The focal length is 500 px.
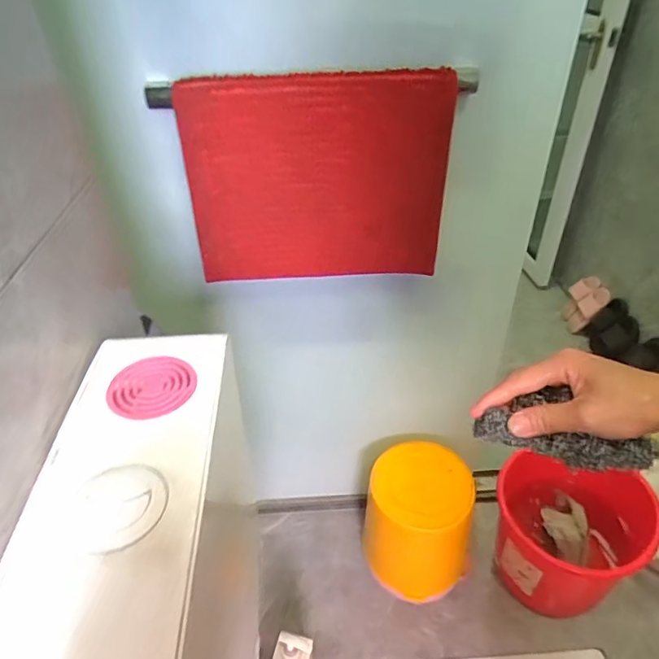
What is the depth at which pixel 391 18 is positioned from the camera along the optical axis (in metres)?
0.68

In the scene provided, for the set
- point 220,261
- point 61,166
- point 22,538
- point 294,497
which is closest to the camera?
point 22,538

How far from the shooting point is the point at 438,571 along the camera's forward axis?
121.3cm

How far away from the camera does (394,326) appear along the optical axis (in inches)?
43.21

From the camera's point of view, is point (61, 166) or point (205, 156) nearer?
point (61, 166)

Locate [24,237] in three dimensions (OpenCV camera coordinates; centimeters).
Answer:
(-20.6, -6.2, 34.1)

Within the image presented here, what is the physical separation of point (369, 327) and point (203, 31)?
0.70 m

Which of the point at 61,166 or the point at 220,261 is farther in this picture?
the point at 220,261

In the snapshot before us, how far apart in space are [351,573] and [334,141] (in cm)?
106.0

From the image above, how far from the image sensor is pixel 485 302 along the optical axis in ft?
3.53

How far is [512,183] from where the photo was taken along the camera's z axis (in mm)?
1053

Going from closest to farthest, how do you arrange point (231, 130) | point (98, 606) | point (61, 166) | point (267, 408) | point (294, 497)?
point (98, 606) → point (61, 166) → point (231, 130) → point (267, 408) → point (294, 497)

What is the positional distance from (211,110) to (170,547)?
61.6cm

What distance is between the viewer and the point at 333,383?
1218mm

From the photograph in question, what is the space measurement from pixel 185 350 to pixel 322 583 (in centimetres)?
105.2

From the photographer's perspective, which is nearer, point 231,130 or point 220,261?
point 231,130

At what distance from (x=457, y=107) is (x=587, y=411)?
1.966 ft

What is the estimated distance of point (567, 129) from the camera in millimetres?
2218

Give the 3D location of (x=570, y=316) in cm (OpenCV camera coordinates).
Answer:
(106.8, -5.9, 223.3)

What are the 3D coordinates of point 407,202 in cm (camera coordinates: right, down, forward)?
(13.1, -21.4, 84.8)

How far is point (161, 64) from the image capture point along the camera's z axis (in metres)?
1.17

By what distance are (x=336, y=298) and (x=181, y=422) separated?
69.0cm

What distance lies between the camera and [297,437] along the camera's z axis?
130.2 centimetres
